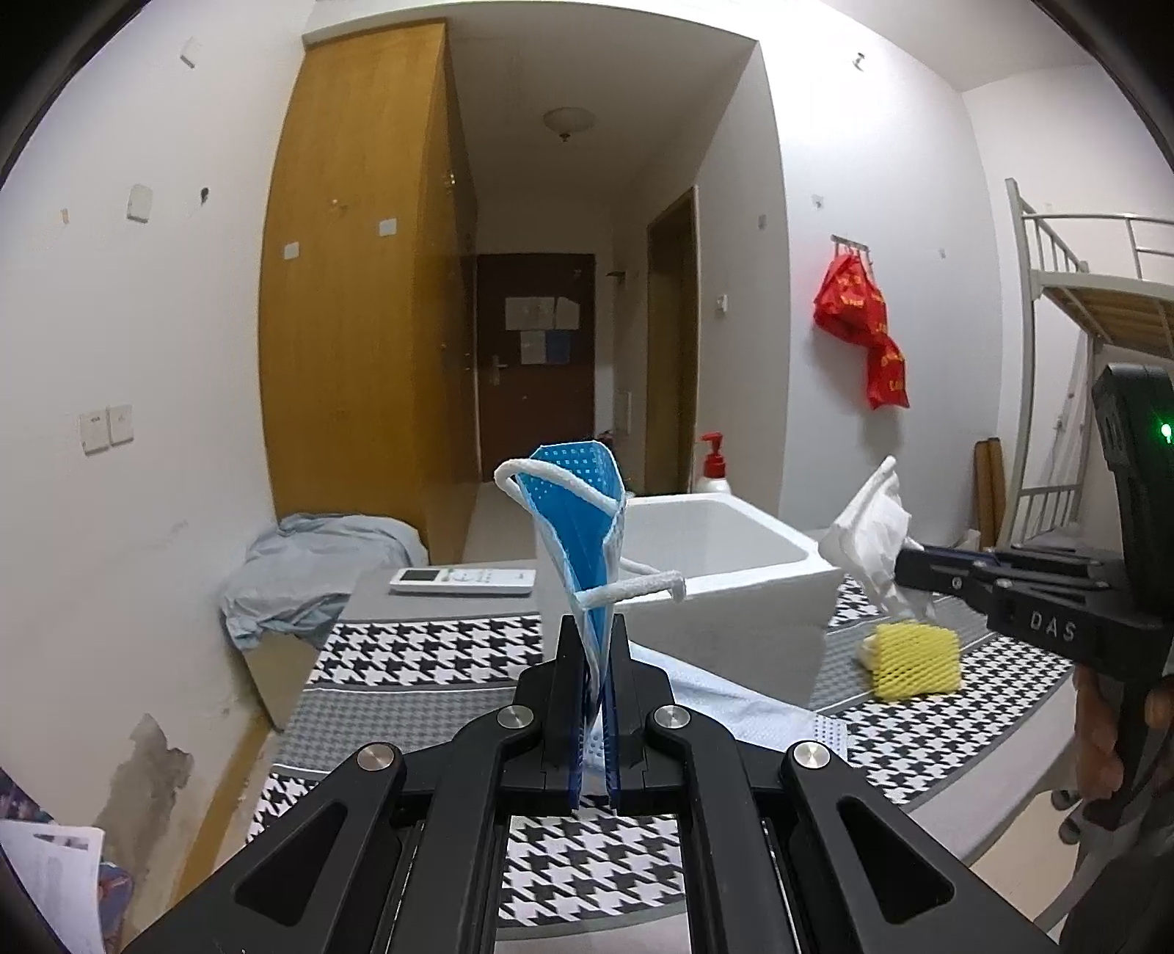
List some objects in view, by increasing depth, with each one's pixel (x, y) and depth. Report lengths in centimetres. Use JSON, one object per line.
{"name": "white face mask", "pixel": [574, 493], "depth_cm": 8.5}
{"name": "white plastic basin", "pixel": [757, 608], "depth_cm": 24.1}
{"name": "gray cloth", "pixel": [327, 724], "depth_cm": 31.3}
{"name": "yellow sponge", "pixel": [905, 660], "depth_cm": 33.9}
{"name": "white remote control", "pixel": [470, 581], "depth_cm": 56.1}
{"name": "gray cloth", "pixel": [297, 577], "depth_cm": 106.0}
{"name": "wooden wardrobe", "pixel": [365, 321], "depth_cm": 123.8}
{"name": "red plastic bag", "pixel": [849, 305], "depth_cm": 125.7}
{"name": "brown door", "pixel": [671, 373], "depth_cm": 287.7}
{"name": "brown door", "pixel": [535, 320], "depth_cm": 368.4}

